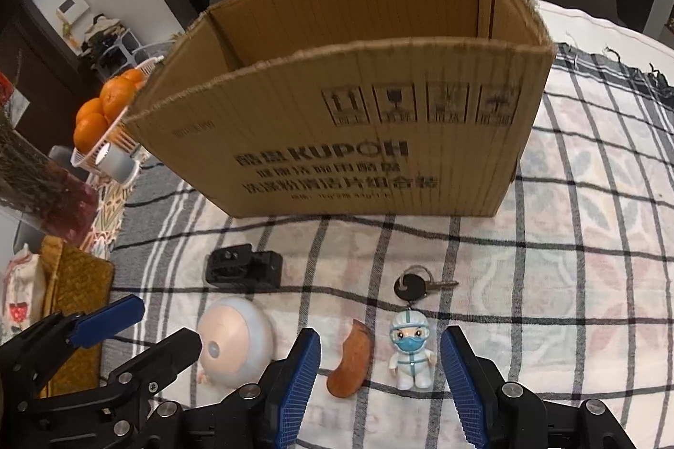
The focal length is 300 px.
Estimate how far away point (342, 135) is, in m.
0.136
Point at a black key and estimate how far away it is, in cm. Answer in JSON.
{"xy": [412, 290], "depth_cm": 20.4}
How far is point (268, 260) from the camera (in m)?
0.216
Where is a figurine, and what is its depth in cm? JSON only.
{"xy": [410, 364], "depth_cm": 17.7}
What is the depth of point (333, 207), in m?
0.220
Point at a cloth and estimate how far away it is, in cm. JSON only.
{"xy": [607, 282], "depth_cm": 18.4}
